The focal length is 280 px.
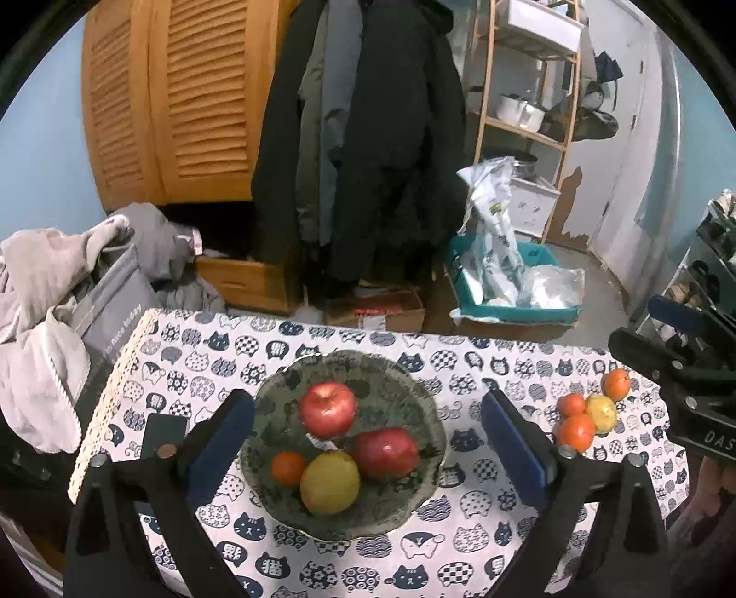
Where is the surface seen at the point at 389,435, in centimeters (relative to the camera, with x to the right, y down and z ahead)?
(2.6, 13.7, 28.9)

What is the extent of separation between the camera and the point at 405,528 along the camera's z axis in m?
0.258

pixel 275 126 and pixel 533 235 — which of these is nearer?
pixel 275 126

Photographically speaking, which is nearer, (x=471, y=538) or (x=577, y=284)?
(x=471, y=538)

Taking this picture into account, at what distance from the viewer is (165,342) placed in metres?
0.398

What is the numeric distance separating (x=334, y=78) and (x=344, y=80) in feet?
0.064

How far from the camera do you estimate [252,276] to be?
831 mm

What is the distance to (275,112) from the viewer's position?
0.451 m

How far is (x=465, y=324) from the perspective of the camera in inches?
23.50

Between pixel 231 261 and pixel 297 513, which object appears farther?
pixel 231 261

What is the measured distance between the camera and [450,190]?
559 mm

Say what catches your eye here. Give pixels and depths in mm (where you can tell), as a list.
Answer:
- wooden shelf (525, 133): 588 mm
- teal bin (511, 294): 611 mm
- yellow fruit (600, 412)
- grey-green patterned plate (414, 395): 360 mm
- small orange (288, 467): 275 mm

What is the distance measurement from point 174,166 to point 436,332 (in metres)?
0.872

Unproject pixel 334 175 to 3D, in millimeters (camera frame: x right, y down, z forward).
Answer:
(-62, -265, 508)

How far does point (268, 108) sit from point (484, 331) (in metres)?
0.682

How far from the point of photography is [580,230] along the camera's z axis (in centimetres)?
148.8

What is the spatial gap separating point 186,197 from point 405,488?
85.8cm

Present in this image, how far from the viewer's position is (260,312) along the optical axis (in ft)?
3.124
